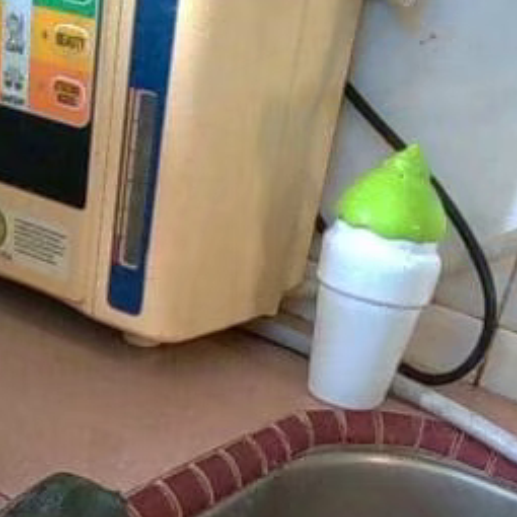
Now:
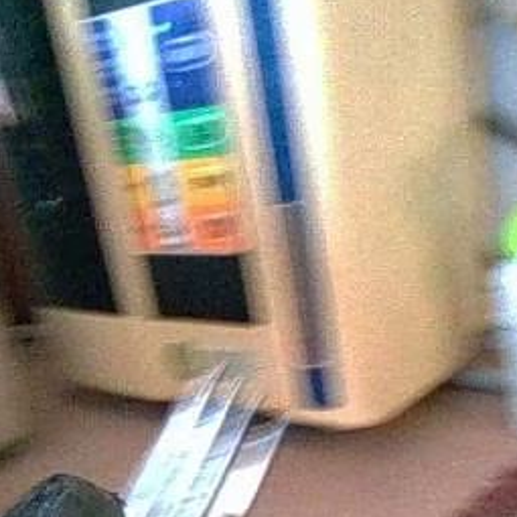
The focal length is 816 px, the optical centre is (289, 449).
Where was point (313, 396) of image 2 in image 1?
[114, 296]
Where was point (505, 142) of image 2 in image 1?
[360, 120]
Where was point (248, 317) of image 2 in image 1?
[69, 196]
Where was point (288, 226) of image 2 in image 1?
[138, 114]
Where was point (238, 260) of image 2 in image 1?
[76, 133]
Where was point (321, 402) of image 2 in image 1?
[124, 304]
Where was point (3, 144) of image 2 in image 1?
out of view
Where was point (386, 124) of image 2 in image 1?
[259, 48]
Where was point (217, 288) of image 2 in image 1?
[46, 157]
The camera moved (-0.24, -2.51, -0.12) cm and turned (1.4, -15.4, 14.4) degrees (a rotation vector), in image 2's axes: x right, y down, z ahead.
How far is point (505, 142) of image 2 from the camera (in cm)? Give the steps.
Match in image 1: (360, 120)
Lens distortion: small
With the camera's turn undone = (360, 120) rotated by (-1.4, 15.4, -14.4) degrees = (500, 92)
Parallax in y = 92 - 142 = -50 px
Pixels from centre = 92 - 449 = -357 px
Depth = (focal length · move down - pixels from centre · move ahead) / parallax = (816 · (-2.51) - (-357) · (-0.12)) / (-50) = (-2048.16 - 42.84) / (-50) = -2091 / (-50) = 41.8 cm
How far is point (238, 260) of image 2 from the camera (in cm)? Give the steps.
Match in image 1: (76, 133)
Lens distortion: small
With the camera's turn undone = (76, 133) rotated by (-1.4, 15.4, -14.4) degrees = (234, 202)
Parallax in y = 202 - 260 = -58 px
Pixels from centre = 202 - 449 = -247 px
Depth = (focal length · move down - pixels from centre · move ahead) / parallax = (816 · (-2.51) - (-247) · (-0.12)) / (-58) = (-2048.16 - 29.64) / (-58) = -2077.8 / (-58) = 35.8 cm
